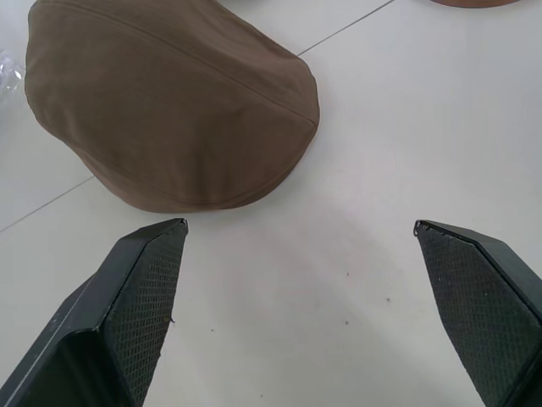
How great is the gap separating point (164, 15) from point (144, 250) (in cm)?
21.3

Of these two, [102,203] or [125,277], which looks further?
[102,203]

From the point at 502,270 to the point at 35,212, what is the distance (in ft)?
1.11

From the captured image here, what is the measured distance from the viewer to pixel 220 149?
233mm

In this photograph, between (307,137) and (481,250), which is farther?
(307,137)

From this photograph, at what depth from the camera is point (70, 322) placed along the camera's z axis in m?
0.06

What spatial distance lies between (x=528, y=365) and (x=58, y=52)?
287 mm

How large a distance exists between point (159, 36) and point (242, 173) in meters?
0.11

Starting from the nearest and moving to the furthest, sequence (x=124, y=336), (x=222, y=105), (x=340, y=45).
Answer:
1. (x=124, y=336)
2. (x=222, y=105)
3. (x=340, y=45)

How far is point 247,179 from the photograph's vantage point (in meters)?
0.24

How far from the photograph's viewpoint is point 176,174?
23.6cm

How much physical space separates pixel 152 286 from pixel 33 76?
24.1cm

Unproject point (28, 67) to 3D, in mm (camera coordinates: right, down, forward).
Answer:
(-177, -100, 242)

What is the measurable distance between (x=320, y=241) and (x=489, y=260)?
154 millimetres

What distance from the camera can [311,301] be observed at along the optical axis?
20.1 cm

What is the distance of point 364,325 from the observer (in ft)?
0.60

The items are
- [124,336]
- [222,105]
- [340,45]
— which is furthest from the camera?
[340,45]

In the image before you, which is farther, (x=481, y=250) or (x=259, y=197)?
(x=259, y=197)

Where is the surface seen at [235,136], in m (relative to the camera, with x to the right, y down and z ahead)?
(-0.025, -0.048, 0.235)

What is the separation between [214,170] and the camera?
236 mm

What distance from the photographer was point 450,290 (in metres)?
0.08

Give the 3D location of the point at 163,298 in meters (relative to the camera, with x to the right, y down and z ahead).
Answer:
(-0.027, 0.024, 0.084)

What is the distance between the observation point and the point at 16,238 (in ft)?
0.93
